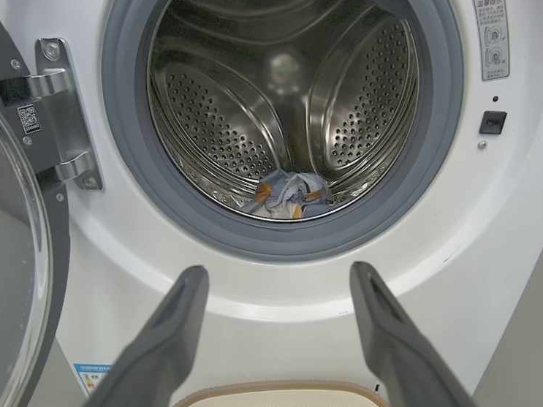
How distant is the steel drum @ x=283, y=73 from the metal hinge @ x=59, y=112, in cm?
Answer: Best guess: 41.5 cm.
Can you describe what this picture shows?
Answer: A gripper with two grey fingers is in front of an open white front-loading machine with a crumpled cloth inside its metal drum.
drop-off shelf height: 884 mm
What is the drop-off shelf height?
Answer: 884 mm
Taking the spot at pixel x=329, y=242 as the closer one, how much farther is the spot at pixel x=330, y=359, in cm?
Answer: 8.3 cm more distance.
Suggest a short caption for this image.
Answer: Open washing machine seen from a gripper
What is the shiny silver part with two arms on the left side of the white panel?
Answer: It is the metal hinge that holds the round door.
